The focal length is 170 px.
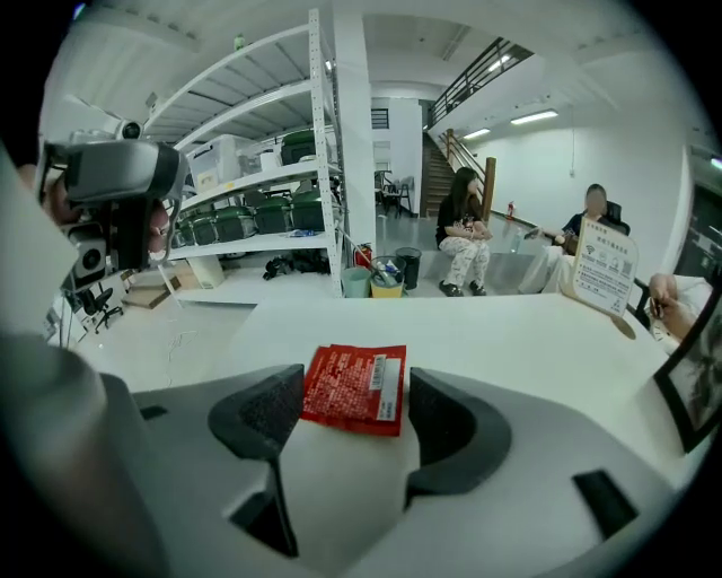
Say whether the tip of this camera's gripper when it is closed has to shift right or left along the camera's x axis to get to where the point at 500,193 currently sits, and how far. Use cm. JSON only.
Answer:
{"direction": "right", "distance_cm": 367.9}

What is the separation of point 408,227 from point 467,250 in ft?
4.660

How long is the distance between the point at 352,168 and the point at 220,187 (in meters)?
0.907

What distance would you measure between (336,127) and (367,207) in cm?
64.4

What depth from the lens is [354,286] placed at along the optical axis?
1279 millimetres

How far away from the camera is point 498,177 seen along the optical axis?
3.256m

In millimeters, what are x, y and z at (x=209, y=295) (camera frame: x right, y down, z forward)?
(-1524, 124, 1394)

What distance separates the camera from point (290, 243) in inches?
39.17

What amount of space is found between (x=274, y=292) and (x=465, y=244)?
1.608 meters

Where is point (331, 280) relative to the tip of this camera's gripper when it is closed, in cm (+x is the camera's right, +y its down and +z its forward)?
(-22.9, -7.5, 130.7)

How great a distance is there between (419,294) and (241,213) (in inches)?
63.41

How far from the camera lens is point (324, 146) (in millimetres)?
691

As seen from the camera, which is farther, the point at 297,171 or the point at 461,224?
the point at 461,224

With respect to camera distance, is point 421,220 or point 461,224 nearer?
point 461,224

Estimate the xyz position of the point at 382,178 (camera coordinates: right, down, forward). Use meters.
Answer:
(0.727, -3.173, 4.669)

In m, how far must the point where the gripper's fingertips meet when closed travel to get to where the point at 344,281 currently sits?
1.181

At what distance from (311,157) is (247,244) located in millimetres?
688

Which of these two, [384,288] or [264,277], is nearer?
[384,288]

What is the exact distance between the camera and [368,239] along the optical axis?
4.517 feet

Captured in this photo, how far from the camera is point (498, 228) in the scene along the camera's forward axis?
2486mm

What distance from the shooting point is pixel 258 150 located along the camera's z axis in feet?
3.192

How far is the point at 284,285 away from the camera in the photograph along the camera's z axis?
141.1 centimetres

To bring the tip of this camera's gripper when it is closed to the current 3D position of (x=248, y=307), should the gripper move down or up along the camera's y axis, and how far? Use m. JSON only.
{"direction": "down", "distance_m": 0.179}

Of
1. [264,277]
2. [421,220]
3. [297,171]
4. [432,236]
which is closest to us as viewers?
[297,171]

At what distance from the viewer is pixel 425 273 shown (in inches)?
68.39

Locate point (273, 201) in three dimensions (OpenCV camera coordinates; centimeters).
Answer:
(-61.6, -58.8, 107.8)

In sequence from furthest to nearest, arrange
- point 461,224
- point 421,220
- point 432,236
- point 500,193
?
point 500,193
point 421,220
point 432,236
point 461,224
